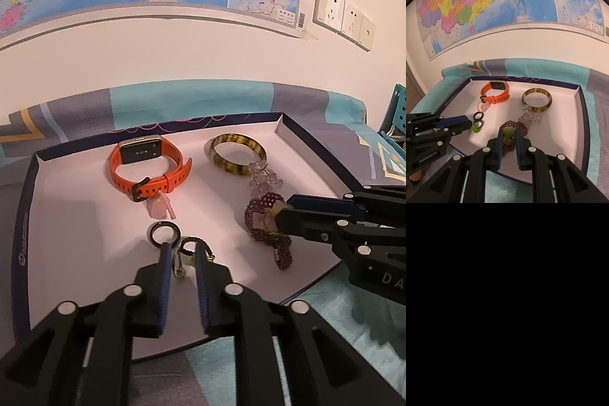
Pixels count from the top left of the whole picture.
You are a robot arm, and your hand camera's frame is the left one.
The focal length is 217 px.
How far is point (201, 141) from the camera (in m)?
0.23
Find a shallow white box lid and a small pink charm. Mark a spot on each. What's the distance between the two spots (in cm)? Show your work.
Shallow white box lid: at (67, 212), depth ≈ 16.0 cm
Small pink charm: at (160, 207), depth ≈ 16.5 cm
Gap in the image plane ≈ 7.8 cm
Depth gap = 16.5 − 16.0 = 0.5 cm
Total distance = √(gap in the image plane² + depth gap²) = √(7.8² + 0.5²) = 7.8 cm
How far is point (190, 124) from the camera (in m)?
0.22
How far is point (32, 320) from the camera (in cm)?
8.9
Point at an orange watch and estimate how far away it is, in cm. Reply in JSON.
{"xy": [144, 167], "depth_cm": 20.6}
